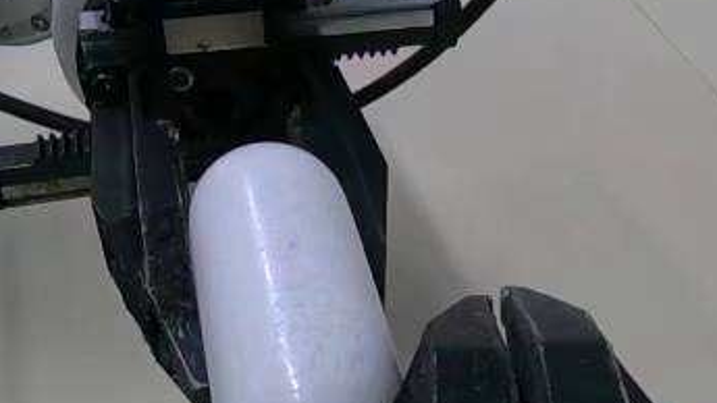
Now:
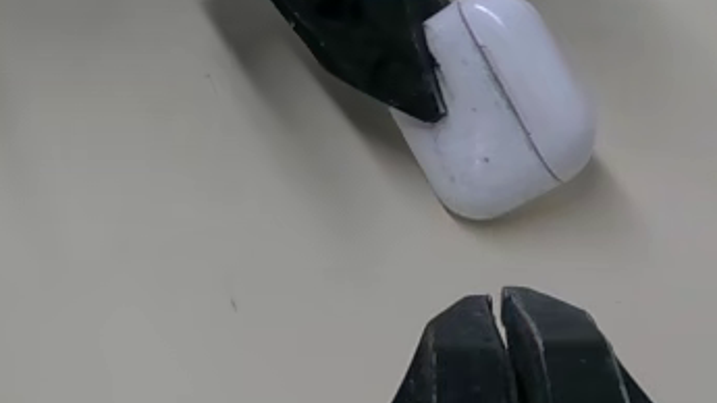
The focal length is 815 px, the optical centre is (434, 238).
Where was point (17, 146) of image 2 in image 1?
out of view
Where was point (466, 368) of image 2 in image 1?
on the gripper
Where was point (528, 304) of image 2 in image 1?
on the gripper
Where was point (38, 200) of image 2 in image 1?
out of view
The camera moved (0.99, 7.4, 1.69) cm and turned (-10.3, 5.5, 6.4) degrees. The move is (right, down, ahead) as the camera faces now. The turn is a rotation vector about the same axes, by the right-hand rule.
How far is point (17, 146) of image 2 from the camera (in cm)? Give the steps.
Same point in image 1: out of view, so can't triangulate
Estimated depth ≈ 22.7 cm
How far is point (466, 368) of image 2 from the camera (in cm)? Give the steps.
Same point in image 1: it moves with the camera, so can't triangulate
Estimated depth ≈ 7.5 cm
